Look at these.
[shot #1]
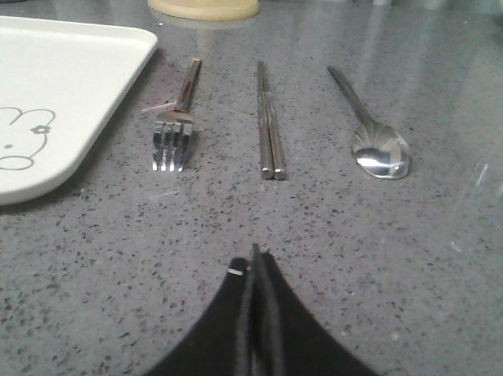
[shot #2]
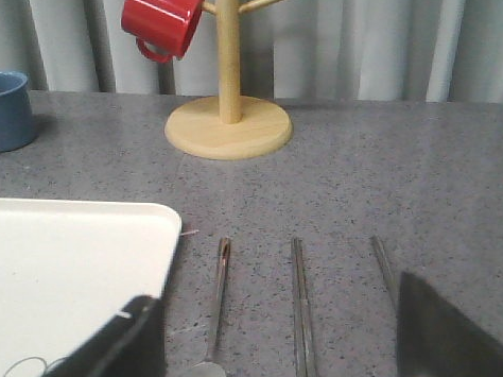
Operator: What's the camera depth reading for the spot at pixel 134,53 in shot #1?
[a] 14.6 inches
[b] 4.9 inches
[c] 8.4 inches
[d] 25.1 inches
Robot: [a] 14.6 inches
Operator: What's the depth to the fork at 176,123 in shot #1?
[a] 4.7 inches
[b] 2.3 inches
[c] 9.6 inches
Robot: [c] 9.6 inches
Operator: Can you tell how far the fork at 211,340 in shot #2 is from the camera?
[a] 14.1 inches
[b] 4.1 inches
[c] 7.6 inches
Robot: [a] 14.1 inches
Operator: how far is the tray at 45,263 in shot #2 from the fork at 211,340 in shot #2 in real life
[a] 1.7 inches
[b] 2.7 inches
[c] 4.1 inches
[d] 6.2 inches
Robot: [d] 6.2 inches
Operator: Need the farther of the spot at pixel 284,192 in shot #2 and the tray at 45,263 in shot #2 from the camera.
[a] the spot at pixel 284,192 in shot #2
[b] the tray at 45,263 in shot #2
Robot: [a] the spot at pixel 284,192 in shot #2
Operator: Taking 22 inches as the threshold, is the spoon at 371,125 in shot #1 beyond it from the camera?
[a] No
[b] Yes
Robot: [a] No
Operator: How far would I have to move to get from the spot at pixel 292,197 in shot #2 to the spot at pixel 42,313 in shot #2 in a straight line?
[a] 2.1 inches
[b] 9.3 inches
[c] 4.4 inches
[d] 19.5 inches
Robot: [b] 9.3 inches
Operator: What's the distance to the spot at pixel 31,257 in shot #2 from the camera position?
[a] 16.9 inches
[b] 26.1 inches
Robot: [a] 16.9 inches
